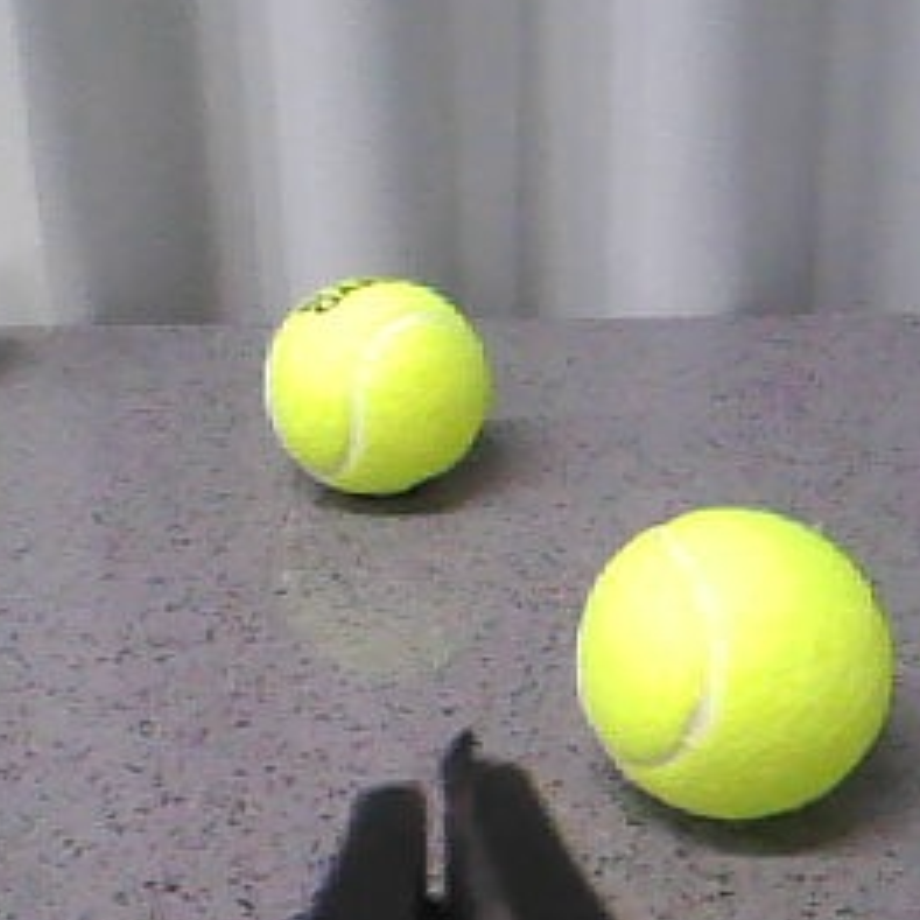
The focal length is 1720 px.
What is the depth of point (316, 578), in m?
0.49
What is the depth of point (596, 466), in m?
0.56
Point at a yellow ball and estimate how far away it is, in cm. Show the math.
Position in the image: (729, 662)
Edge pixels: (575, 664), (893, 664)
Size in the image = 893 - 575 = 318 px
Actual size ≈ 6.7 cm
Depth = focal length * actual size / size in the image = 1720 * 6.7 / 318 = 36.2 cm
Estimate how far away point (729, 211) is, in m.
0.67
